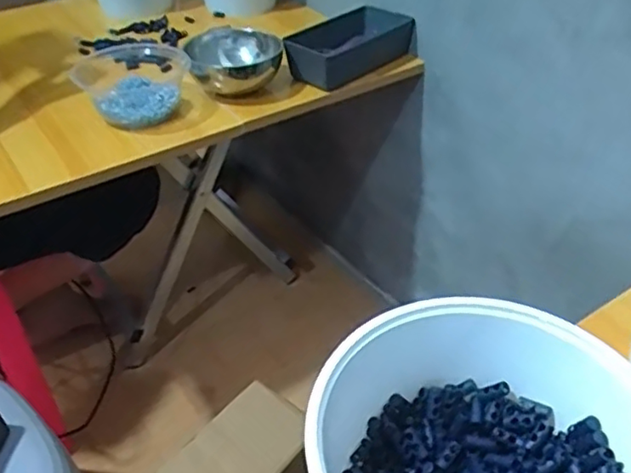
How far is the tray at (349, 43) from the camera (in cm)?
84.4
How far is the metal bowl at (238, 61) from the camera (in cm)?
79.3
